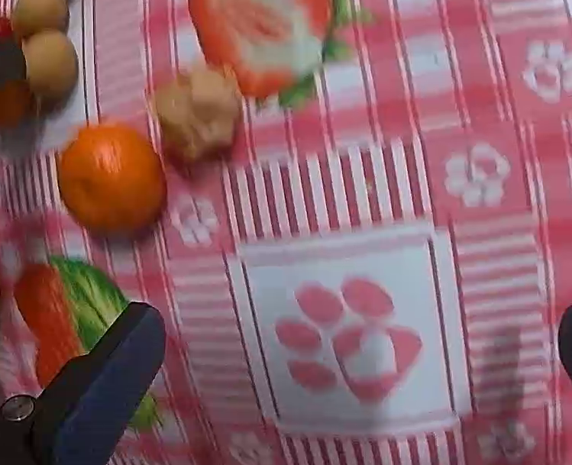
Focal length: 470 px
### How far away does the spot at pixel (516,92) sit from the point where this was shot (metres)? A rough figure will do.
0.12m

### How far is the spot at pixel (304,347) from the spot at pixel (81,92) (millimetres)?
134mm

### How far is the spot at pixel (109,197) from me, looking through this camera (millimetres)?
148mm

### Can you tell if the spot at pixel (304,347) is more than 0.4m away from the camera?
Nope

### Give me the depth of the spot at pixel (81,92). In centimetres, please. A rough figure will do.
18cm

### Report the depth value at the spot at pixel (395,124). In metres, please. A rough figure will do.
0.14m

